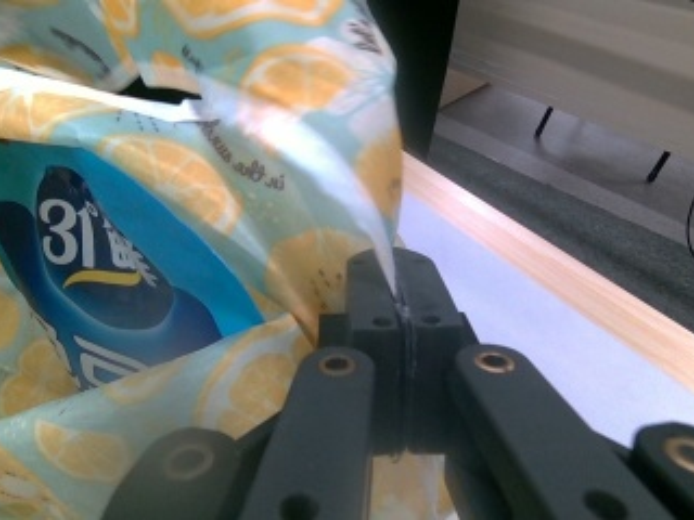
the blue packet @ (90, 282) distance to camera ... 17 cm
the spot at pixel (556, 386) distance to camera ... 34 cm
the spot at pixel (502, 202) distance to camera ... 152 cm
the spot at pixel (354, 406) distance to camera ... 6 cm
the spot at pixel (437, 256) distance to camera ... 43 cm
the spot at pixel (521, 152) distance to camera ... 172 cm
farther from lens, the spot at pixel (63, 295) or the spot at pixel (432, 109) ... the spot at pixel (432, 109)
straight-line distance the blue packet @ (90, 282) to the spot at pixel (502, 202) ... 149 cm
